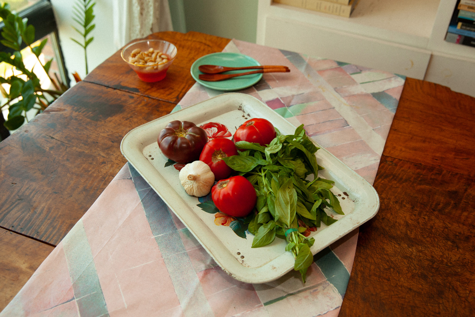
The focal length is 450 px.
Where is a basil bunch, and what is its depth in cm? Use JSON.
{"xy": [285, 193], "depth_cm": 66.6}
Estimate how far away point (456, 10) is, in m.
1.10
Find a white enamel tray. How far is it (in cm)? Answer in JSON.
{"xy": [223, 235], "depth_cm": 68.0}
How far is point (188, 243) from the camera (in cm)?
68.4
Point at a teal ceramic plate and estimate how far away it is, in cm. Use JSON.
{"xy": [227, 63], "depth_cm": 103.0}
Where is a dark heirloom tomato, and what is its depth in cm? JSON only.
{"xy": [182, 141], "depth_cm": 74.8}
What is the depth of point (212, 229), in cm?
68.8
